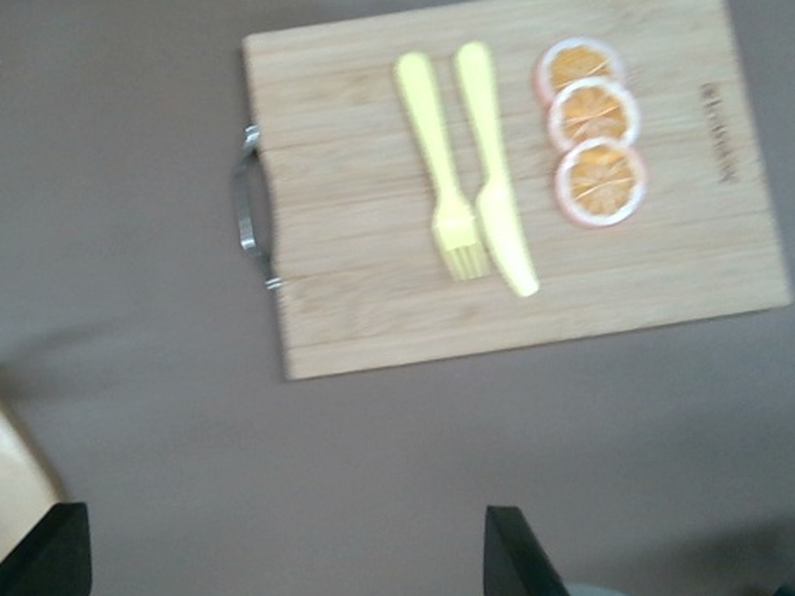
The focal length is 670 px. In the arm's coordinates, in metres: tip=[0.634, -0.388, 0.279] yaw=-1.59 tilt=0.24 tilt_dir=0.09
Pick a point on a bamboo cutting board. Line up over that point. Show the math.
Bamboo cutting board: pixel (671, 275)
Going straight down, the gripper lands at: (327, 447)
Offset right in the image ≈ 0.226 m
Offset up in the image ≈ 0.105 m
Image right, in the arm's axes = (cos(yaw), sin(yaw)) = (cos(-1.59), sin(-1.59)) = (-0.019, -1.000)
Image up, in the arm's axes = (-sin(yaw), cos(yaw)) = (1.000, -0.019)
Move = offset right × image right + offset up × image up = 0.226 × (-0.019, -1.000) + 0.105 × (1.000, -0.019) = (0.101, -0.228) m
New position = tip + move = (0.634, -0.388) + (0.101, -0.228) = (0.735, -0.616) m
Length of the move = √(0.101² + (-0.228)²) = 0.249 m
Lined up before the move (within 0.02 m)? 0.249 ≥ 0.02, so no
